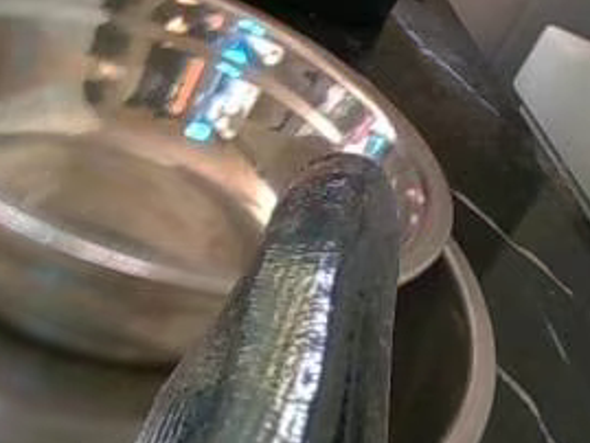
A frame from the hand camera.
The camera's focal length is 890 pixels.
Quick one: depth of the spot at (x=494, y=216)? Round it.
0.37 m

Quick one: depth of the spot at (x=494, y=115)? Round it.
0.47 m

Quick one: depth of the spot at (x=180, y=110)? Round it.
0.27 m

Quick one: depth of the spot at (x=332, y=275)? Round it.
0.07 m

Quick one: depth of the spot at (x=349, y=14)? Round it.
0.50 m

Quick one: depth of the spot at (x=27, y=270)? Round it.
0.19 m

